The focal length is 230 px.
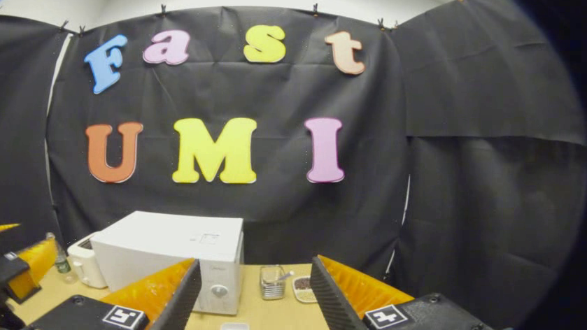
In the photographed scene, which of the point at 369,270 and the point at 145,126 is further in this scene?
the point at 369,270

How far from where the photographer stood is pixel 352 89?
988mm

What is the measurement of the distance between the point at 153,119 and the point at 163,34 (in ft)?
1.726

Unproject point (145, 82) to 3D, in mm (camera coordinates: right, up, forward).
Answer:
(-655, 450, 807)

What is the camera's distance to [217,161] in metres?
0.909

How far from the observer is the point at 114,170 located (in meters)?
0.782

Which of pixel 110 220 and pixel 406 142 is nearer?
pixel 110 220

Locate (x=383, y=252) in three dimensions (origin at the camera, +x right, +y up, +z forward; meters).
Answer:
(0.512, -0.523, 1.072)

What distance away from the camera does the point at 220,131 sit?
3.003 feet

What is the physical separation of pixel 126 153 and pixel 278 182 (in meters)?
0.702

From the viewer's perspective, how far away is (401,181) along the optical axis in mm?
1054

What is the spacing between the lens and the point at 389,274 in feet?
3.572

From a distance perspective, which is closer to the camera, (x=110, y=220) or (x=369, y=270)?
(x=110, y=220)

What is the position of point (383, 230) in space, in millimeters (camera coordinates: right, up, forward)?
(478, -369, 1055)

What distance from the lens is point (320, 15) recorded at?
3.185 feet

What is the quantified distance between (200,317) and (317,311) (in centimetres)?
34.9

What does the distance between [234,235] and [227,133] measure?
0.516 metres

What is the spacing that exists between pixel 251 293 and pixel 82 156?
41.36 inches

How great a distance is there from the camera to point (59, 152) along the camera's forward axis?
2.192 feet

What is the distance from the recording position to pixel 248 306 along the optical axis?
54.3 cm

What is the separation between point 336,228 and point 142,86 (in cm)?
118.0
